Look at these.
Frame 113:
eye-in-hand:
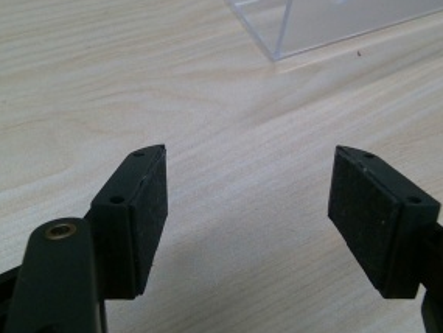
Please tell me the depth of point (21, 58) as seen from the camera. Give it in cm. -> 17.1 cm.
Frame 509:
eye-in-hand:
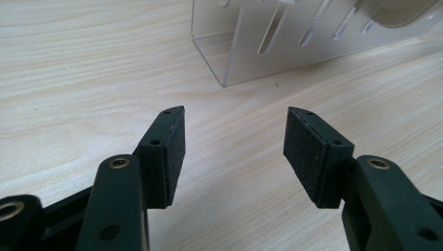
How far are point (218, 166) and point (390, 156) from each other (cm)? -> 13.7 cm.
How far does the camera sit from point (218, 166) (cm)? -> 14.9 cm.
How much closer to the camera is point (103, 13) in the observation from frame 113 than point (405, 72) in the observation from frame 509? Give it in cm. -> 5.3 cm.
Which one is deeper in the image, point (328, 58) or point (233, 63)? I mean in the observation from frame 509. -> Point (328, 58).
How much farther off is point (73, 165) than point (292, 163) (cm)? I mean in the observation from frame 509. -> 3.1 cm.
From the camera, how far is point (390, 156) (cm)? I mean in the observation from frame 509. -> 17.7 cm.
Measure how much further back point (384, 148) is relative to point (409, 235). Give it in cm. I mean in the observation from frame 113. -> 8.2 cm.
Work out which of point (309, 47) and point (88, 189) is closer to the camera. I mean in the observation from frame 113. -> Point (88, 189).
